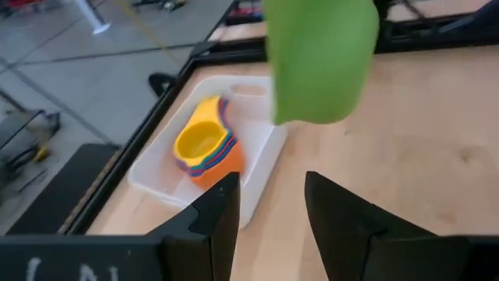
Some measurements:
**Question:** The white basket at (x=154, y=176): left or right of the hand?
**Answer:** left

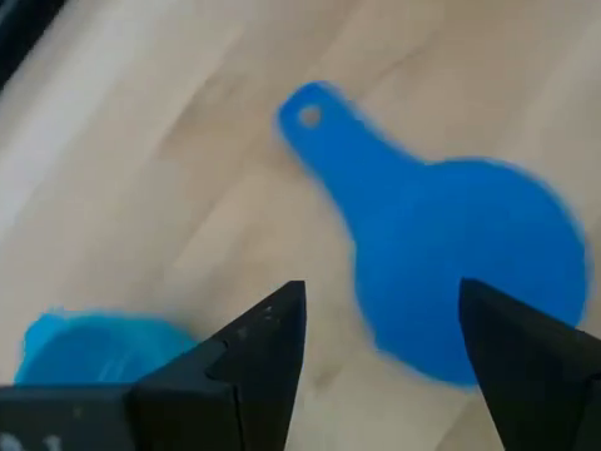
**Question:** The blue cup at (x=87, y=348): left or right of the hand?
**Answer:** left

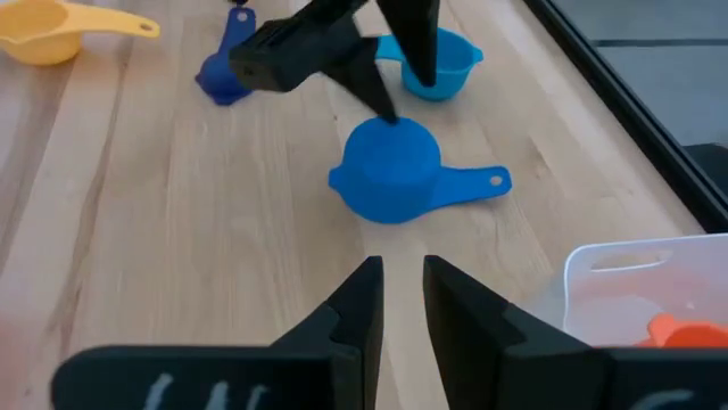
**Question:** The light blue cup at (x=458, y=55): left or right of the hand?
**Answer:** right

